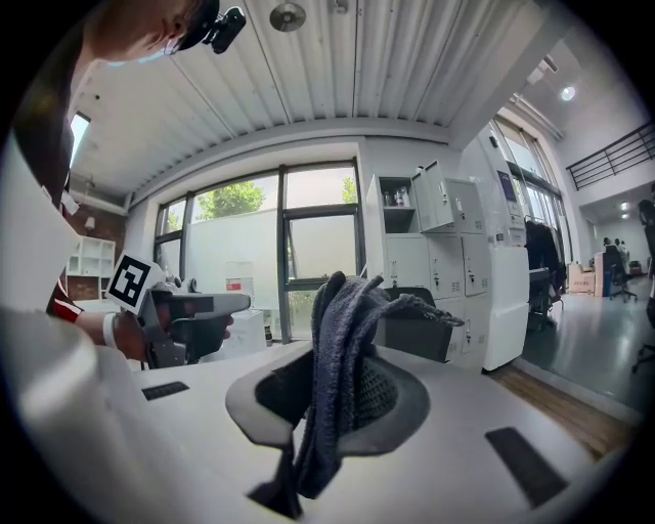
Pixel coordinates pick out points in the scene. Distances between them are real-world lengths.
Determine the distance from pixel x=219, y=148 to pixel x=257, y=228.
About 1.26 m
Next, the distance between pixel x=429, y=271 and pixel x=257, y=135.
About 2.36 m
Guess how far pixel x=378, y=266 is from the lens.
About 1.14 m
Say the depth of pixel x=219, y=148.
About 1.54 m
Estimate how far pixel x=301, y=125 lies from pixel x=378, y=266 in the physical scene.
About 1.85 m
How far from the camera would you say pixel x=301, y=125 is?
About 1.48 m
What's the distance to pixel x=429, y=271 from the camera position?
About 0.96 m
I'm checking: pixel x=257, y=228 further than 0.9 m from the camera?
Yes
